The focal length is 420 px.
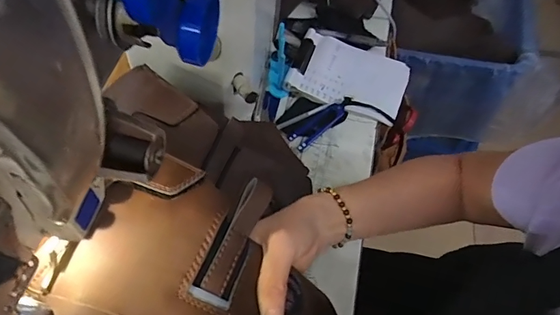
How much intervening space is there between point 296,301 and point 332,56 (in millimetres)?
348

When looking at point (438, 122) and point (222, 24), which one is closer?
point (222, 24)

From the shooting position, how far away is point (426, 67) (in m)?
0.79

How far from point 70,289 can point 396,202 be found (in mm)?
277

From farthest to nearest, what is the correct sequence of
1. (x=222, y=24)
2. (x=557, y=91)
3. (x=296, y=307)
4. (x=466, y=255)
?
(x=557, y=91) > (x=466, y=255) > (x=222, y=24) > (x=296, y=307)

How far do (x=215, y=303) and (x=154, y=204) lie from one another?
0.07 metres

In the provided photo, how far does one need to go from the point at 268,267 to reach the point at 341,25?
0.41 metres

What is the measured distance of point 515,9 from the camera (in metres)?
0.91

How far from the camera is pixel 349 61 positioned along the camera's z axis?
0.56 metres

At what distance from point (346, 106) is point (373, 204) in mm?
172

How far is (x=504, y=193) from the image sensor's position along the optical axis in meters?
0.34

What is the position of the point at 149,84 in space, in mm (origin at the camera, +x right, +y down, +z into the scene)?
(-118, -66, 381)

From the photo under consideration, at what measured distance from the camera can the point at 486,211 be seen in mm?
405

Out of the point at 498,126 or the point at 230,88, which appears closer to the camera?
the point at 230,88

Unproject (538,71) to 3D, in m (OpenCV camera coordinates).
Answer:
(0.475, -0.158, 0.773)

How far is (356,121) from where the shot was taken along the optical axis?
1.692 feet

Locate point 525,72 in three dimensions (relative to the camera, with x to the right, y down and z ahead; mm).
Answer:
(444, -154, 759)

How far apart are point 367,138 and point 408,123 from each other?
0.305 ft

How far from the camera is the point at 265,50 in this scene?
1.805 ft

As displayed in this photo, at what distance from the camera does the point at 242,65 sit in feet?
1.44

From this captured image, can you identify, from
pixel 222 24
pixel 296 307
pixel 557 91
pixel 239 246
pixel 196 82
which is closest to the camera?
pixel 239 246

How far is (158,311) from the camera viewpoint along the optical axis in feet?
0.80
